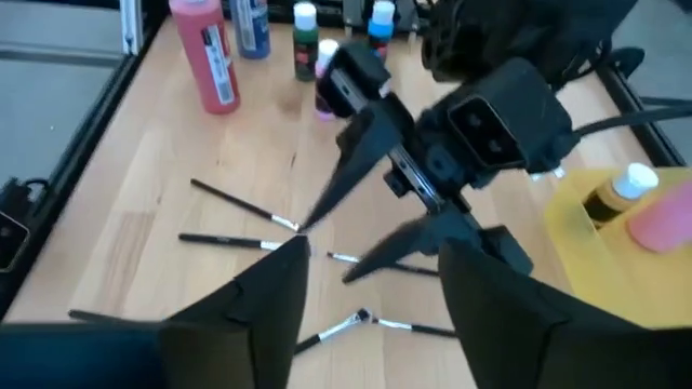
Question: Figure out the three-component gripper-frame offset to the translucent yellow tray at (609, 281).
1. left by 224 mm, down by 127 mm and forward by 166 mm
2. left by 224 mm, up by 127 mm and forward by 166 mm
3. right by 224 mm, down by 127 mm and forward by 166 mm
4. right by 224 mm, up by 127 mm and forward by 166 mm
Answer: 3. right by 224 mm, down by 127 mm and forward by 166 mm

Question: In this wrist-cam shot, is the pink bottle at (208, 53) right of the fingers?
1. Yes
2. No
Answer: 2. No

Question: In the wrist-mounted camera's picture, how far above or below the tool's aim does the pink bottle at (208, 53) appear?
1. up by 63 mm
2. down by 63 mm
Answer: 1. up by 63 mm

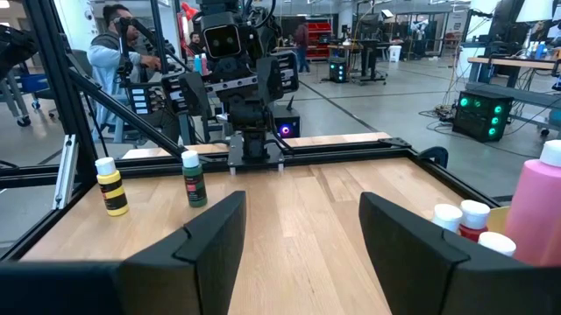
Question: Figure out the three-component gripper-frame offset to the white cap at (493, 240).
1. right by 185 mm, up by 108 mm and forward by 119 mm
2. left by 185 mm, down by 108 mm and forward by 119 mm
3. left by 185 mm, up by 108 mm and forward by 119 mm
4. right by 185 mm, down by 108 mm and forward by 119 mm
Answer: 4. right by 185 mm, down by 108 mm and forward by 119 mm

